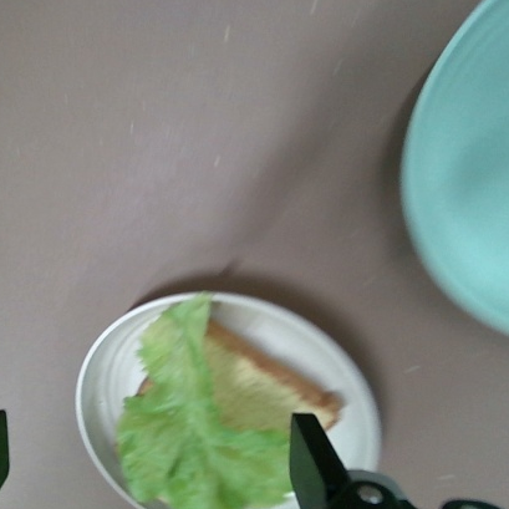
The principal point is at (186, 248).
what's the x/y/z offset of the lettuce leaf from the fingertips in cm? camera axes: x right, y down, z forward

(3.0, 8.7, 15.2)

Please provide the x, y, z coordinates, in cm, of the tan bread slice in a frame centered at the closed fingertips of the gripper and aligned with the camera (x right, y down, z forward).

(5.7, 3.1, 13.9)

